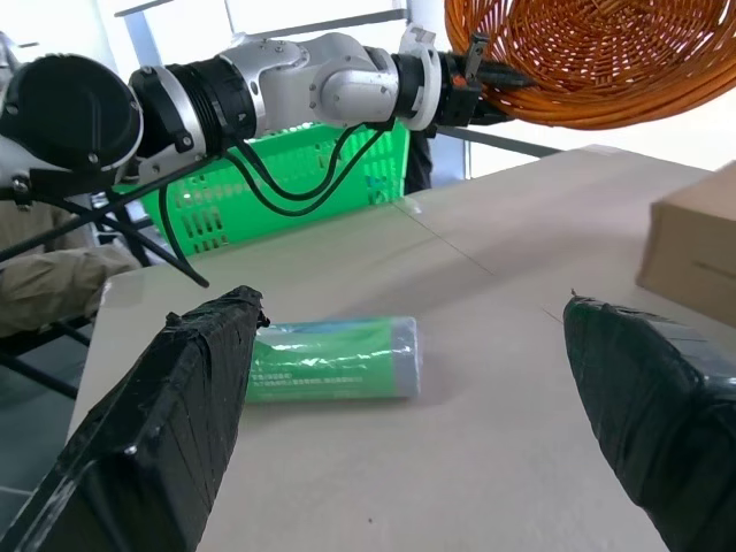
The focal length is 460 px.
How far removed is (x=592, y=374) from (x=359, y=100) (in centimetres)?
28.6

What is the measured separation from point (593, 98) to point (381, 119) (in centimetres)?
18.6

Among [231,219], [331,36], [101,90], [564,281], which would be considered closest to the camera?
[101,90]

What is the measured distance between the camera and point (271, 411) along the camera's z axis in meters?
0.323

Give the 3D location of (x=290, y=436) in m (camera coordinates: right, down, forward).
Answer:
(-0.046, 0.107, 0.301)

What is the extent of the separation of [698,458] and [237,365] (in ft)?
0.246

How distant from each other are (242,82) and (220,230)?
0.329 meters

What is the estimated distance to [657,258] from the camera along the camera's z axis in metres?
0.373

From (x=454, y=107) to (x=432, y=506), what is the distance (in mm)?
289

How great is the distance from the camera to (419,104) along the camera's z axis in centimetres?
35.3

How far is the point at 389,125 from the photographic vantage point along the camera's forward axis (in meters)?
0.371

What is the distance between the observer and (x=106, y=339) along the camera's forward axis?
446 millimetres

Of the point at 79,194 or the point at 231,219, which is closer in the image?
the point at 79,194

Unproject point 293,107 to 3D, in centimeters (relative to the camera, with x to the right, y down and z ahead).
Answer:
(-4.7, -11.8, 31.9)

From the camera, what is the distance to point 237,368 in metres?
0.088

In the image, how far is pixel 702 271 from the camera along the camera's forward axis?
349 millimetres

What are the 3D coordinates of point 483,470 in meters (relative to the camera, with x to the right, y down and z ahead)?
(0.071, 0.113, 0.262)

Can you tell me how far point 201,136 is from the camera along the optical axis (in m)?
0.286

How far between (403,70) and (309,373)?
9.18 inches

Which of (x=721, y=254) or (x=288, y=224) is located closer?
(x=721, y=254)

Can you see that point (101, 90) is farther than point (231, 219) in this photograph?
No

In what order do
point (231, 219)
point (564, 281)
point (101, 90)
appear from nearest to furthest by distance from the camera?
1. point (101, 90)
2. point (564, 281)
3. point (231, 219)

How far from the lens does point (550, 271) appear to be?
0.435m
